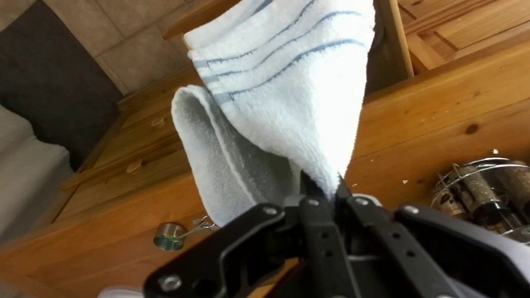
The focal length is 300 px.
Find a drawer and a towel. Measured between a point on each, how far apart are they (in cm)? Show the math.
Drawer: pixel (162, 164), depth ≈ 74.1 cm
Towel: pixel (266, 123), depth ≈ 15.7 cm
Difference in the image plane ≈ 25.7 cm
Depth difference = 74.1 − 15.7 = 58.4 cm
Total distance = √(difference in the image plane² + depth difference²) = √(25.7² + 58.4²) = 63.8 cm
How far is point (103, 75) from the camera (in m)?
1.353
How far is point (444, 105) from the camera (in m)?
0.437
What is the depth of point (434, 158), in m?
0.497
